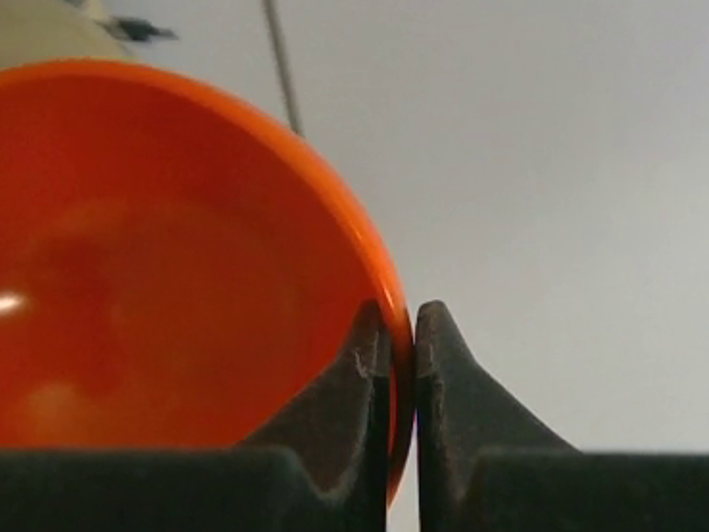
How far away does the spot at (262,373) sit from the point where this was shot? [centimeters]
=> About 17.9 cm.
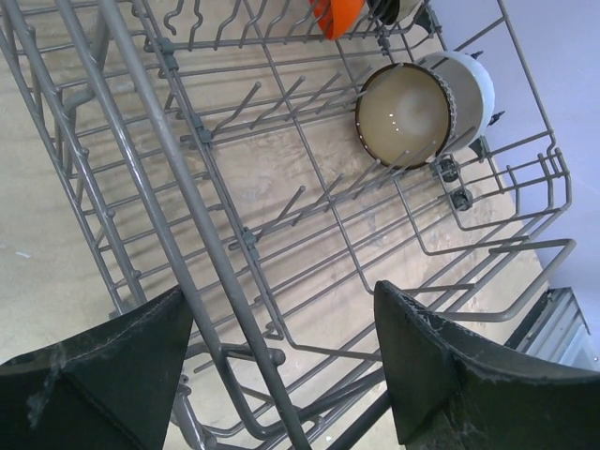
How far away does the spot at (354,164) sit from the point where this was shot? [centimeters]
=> About 44.9 cm.
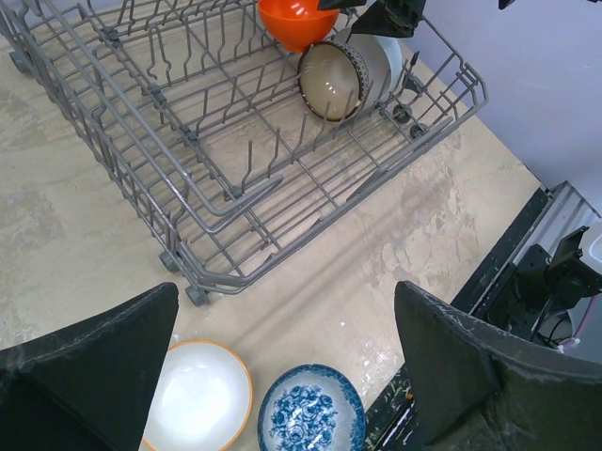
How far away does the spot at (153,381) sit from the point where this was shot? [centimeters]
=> About 12.4 cm.
